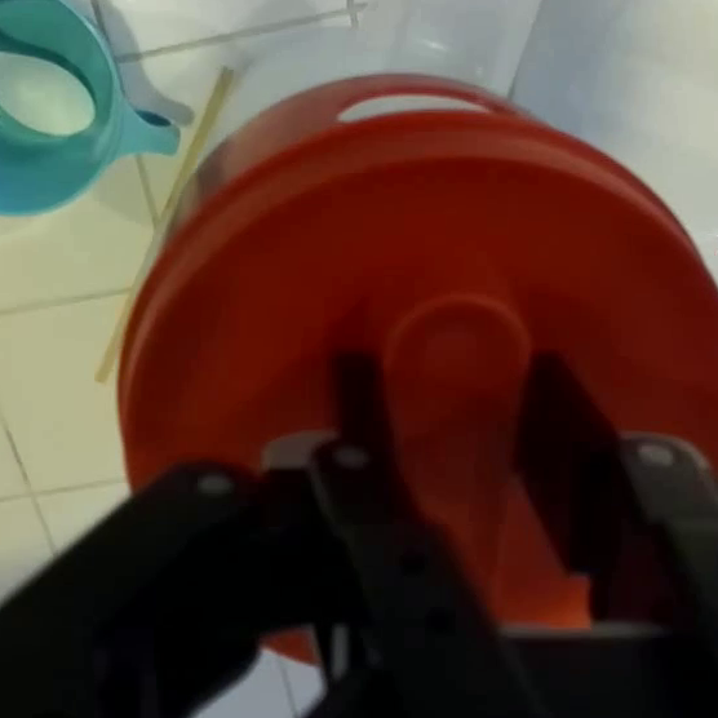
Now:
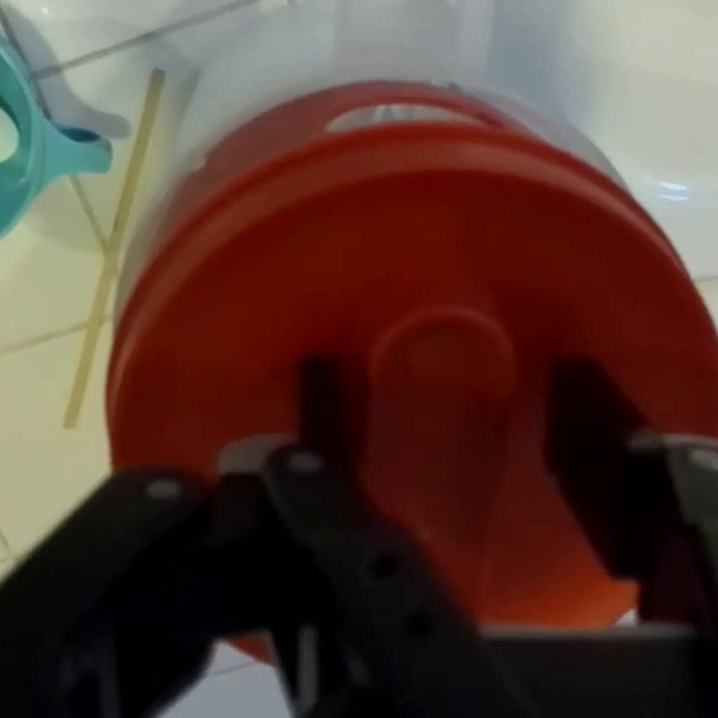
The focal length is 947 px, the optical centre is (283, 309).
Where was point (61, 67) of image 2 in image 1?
[140, 55]
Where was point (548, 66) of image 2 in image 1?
[576, 111]
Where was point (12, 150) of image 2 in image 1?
[87, 123]
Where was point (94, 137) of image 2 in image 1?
[165, 122]
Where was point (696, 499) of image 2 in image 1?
on the gripper
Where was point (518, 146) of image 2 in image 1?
moved
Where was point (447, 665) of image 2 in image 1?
on the gripper
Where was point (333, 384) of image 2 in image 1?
moved
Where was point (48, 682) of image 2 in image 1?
on the gripper
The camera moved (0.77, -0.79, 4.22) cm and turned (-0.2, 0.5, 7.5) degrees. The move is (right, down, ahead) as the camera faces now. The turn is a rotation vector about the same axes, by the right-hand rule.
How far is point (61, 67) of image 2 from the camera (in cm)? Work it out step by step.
Match in image 1: (140, 55)
Lens distortion: small
With the camera's turn undone = (140, 55) rotated by (0.2, -0.5, -7.5) degrees = (99, 73)
Shift in x = 99 − 61 = 38 px
Pixels from centre = 99 − 283 = -184 px
Depth = (focal length × move right − pixels from centre × move ahead) / shift = (947 × 0.77 − (-184) × 4.22) / 38 = (729.19 − (-776.48)) / 38 = 1505.67 / 38 = 39.6 cm
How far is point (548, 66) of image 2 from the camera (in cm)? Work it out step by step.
Match in image 1: (576, 111)
Lens distortion: small
With the camera's turn undone = (576, 111) rotated by (0.2, -0.5, -7.5) degrees = (539, 72)
Shift in x = 539 − 548 = -9 px, too small to triangulate
Estimated depth ≈ 38.3 cm
